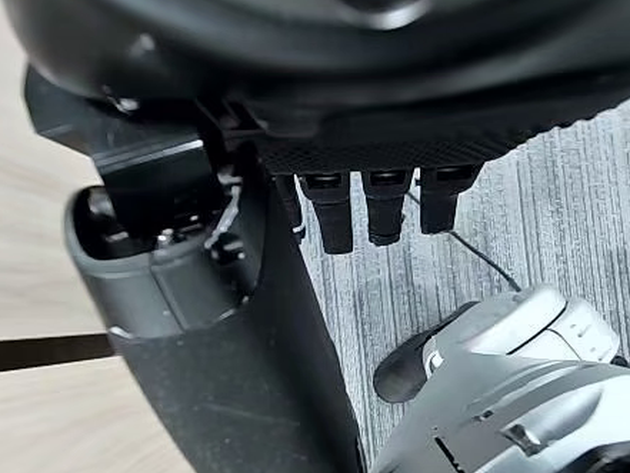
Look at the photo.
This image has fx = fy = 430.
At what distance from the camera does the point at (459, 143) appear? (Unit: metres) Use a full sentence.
From the lens, the point at (459, 143) is about 0.07 metres away.
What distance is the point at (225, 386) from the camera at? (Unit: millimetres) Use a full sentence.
The point at (225, 386) lies at roughly 59 millimetres from the camera.
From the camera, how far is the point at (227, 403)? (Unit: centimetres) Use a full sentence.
The z-distance from the camera to the point at (227, 403) is 6 centimetres.
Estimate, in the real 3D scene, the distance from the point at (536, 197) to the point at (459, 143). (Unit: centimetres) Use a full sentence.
Going straight from the point at (536, 197) to the point at (459, 143) covers 54 centimetres.
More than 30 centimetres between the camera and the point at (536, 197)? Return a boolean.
true
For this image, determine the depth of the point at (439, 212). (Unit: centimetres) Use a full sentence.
The distance between the lens and the point at (439, 212) is 14 centimetres.
